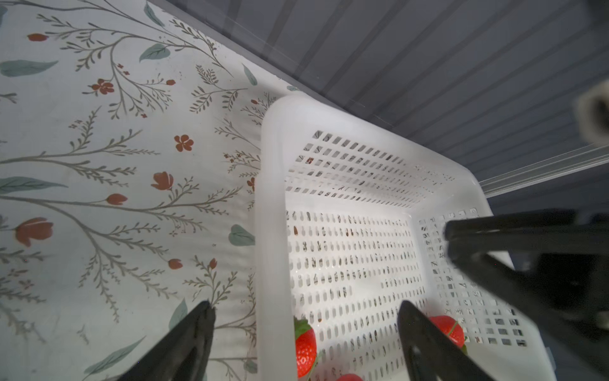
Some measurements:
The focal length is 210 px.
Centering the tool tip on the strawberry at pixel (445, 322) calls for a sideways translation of 19 centimeters right.
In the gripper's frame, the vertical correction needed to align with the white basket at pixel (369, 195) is 4 centimeters down.
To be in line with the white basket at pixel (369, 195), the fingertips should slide 8 centimeters right.
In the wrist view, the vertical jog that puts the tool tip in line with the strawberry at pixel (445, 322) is 19 centimeters down.
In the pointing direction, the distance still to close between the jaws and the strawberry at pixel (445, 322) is 12 centimeters.
